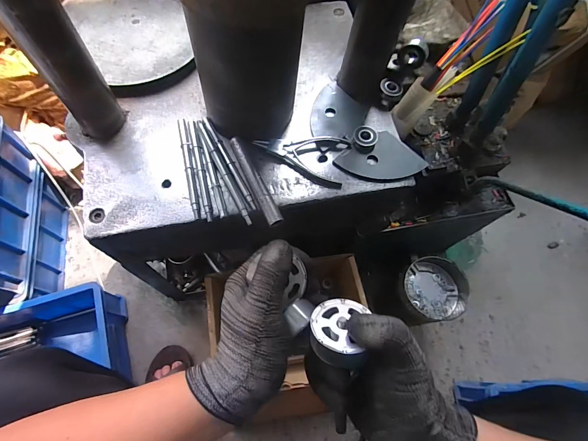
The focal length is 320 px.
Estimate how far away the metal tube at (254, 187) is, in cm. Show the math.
Opposite edges: (232, 138), (277, 224)
Physical size parallel to the image plane: about 13.3 cm
Size in pixels = sqrt((277 - 232)^2 + (224 - 138)^2) = 97 px
Distance from the camera = focal length * physical size / size in pixels = 320 * 13.3 / 97 = 43.9 cm
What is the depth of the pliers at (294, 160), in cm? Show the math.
Opposite edges: (252, 142), (341, 187)
Physical size parallel to the image plane: about 14.1 cm
Size in pixels = sqrt((341 - 252)^2 + (187 - 142)^2) = 100 px
Distance from the camera = focal length * physical size / size in pixels = 320 * 14.1 / 100 = 45.1 cm
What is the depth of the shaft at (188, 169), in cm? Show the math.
Opposite edges: (183, 119), (197, 220)
Physical size parallel to the image plane: about 14.3 cm
Size in pixels = sqrt((197 - 183)^2 + (220 - 119)^2) = 102 px
Distance from the camera = focal length * physical size / size in pixels = 320 * 14.3 / 102 = 44.9 cm
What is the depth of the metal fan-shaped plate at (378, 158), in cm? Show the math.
Opposite edges: (332, 163), (427, 163)
Physical size parallel to the image plane: about 13.2 cm
Size in pixels = 427 - 332 = 95 px
Distance from the camera = focal length * physical size / size in pixels = 320 * 13.2 / 95 = 44.5 cm
